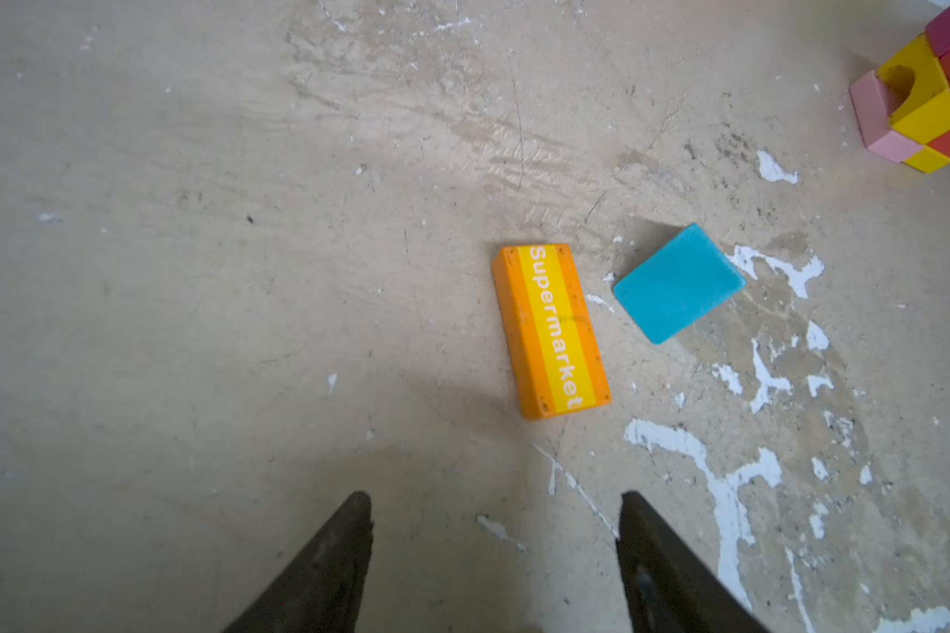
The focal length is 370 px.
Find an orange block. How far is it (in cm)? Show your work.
Pixel: (558, 366)
Edges: (531, 246), (568, 412)
Apparent span = sqrt((568 - 531)^2 + (412 - 246)^2) = 170 px
Physical span ≈ 5.6 cm
Distance from the camera = focal length * physical span / apparent span = 370 * 5.6 / 170 = 12.2 cm
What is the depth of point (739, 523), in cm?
13.9
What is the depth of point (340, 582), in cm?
7.7
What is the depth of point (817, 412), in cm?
16.7
